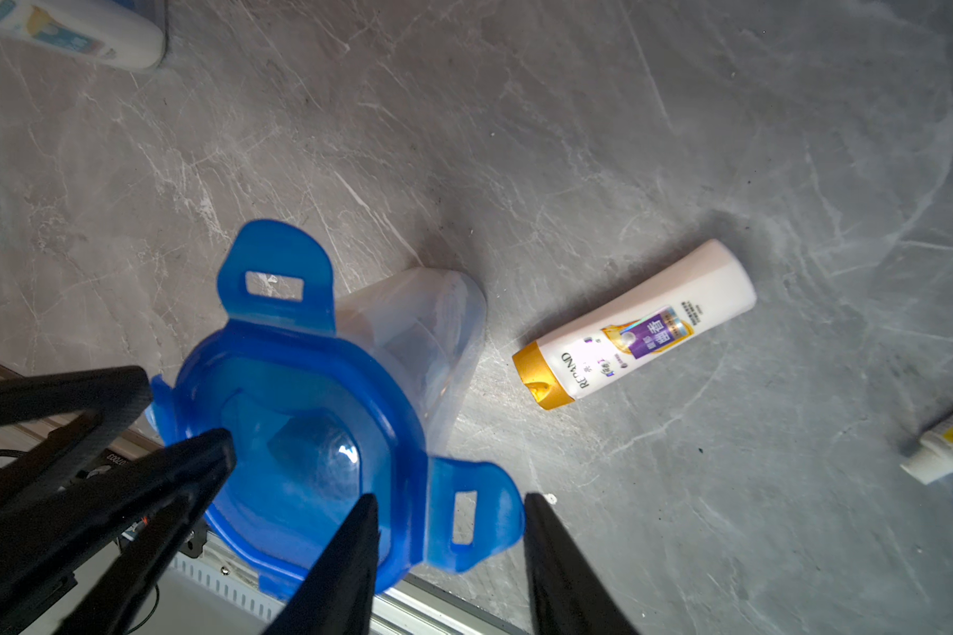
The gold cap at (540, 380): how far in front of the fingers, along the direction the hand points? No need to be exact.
106 mm
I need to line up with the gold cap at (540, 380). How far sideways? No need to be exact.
Right: 51 mm
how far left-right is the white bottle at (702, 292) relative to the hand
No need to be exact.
Right: 120 mm
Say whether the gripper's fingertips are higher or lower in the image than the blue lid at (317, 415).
Lower
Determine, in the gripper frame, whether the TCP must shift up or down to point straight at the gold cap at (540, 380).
Down
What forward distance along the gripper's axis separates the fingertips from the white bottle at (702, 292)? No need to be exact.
94 mm
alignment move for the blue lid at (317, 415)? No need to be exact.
Left: 36 mm / up: 21 mm
